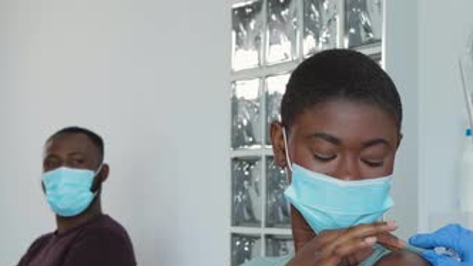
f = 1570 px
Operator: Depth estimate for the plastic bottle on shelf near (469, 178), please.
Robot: Roughly 3.25 metres.
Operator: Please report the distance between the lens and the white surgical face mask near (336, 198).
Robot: Roughly 2.25 metres.
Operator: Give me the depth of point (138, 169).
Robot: Roughly 4.44 metres.
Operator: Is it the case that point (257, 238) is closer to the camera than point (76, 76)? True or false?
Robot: True.
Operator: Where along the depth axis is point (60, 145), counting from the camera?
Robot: Roughly 4.18 metres.
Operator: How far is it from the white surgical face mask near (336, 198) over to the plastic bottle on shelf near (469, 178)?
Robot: Roughly 1.03 metres.
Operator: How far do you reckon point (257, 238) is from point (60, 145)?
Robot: Roughly 0.72 metres.
